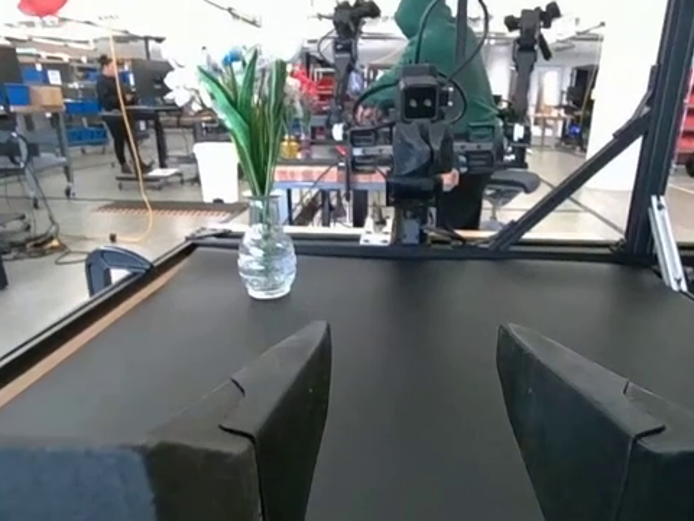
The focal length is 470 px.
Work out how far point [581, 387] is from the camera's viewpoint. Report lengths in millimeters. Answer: Approximately 70 millimeters
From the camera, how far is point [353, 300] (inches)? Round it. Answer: Approximately 24 inches
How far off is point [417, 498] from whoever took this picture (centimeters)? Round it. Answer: Approximately 30 centimeters
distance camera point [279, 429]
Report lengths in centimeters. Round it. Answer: Approximately 7 centimeters
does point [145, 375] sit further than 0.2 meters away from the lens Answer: Yes
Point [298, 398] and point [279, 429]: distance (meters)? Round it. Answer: Approximately 0.01 meters
